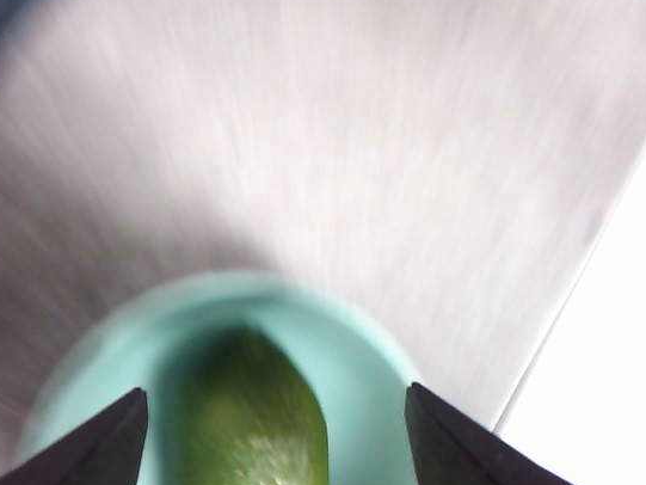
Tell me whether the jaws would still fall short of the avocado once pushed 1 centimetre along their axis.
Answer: Yes.
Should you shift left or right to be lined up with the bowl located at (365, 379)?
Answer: The answer is right.
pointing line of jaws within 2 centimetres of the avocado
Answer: No.
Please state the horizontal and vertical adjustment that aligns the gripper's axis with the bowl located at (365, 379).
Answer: Shift 2.8 centimetres right and 2.6 centimetres down.
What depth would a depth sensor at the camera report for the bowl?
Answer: Roughly 18.1 centimetres from the viewpoint.
